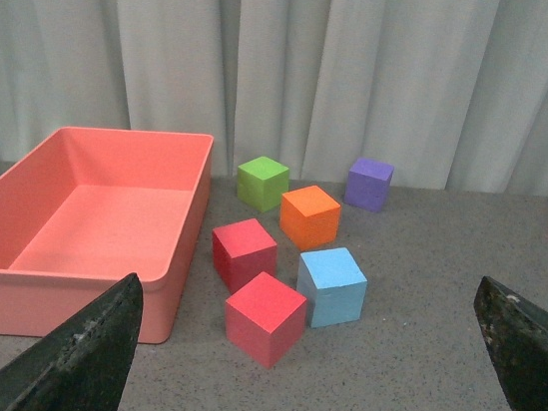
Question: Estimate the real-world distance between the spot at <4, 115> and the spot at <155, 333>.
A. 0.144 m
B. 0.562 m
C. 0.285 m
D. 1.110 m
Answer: B

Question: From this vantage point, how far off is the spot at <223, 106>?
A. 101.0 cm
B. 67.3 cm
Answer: B

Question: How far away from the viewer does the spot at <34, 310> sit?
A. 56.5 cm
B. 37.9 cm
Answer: B

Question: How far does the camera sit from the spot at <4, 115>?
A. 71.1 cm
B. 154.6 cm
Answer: A

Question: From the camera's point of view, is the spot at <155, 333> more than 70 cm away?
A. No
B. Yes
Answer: A

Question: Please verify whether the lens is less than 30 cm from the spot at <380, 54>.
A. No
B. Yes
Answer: A

